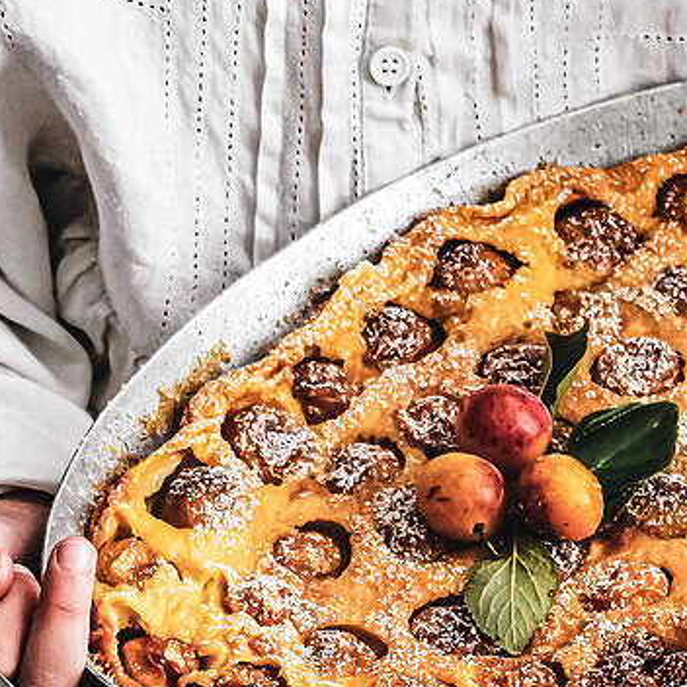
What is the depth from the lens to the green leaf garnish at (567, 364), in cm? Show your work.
Edges: (562, 333), (554, 412)
Real size across the line of sight ≈ 3.2 cm
Apparent size = sqrt((562 - 554)^2 + (412 - 333)^2) = 79 px
Focal length ≈ 2130 px
Distance from the camera = focal length * real size / apparent size = 2130 * 3.2 / 79 = 86.3 cm
